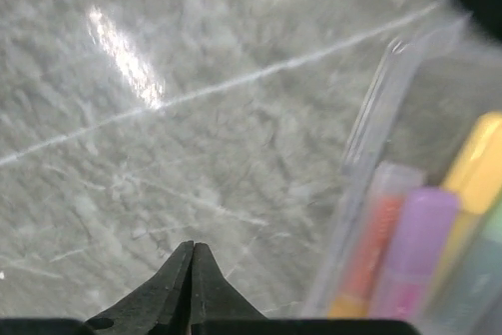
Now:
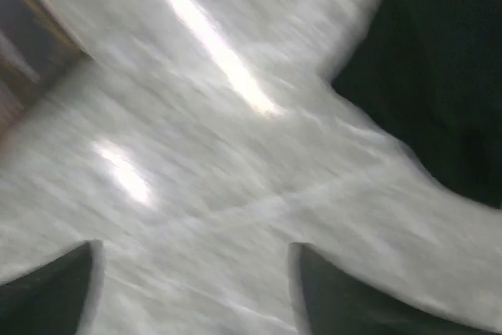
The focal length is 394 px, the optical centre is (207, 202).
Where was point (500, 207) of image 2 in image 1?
out of view
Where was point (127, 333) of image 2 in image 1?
[86, 237]
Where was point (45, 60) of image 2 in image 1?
out of view
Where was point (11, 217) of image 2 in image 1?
out of view
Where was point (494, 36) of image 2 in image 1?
out of view
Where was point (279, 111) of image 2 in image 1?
out of view
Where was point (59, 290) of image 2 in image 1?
on the gripper
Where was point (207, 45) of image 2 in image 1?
out of view
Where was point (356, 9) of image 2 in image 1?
out of view
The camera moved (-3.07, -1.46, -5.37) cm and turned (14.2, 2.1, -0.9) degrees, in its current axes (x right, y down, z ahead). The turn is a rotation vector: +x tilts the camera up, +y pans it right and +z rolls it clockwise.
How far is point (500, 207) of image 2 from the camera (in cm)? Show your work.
Match in image 1: out of view, so can't triangulate
Estimated depth ~ 24.5 cm
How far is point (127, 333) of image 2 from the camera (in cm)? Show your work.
Match in image 1: (86, 237)
Lens distortion: small
Corrected for the turn = (86, 237) rotated by (-14.2, -2.1, 0.9) degrees = (61, 339)
Shift in x = 61 - 127 = -66 px
Pixels from centre = 61 - 207 = -146 px
Depth = (focal length * move right - pixels from centre * move ahead) / shift = (394 * (-3.07) - (-146) * (-5.37)) / (-66) = (-1209.58 - 784.02) / (-66) = -1993.6 / (-66) = 30.2 cm
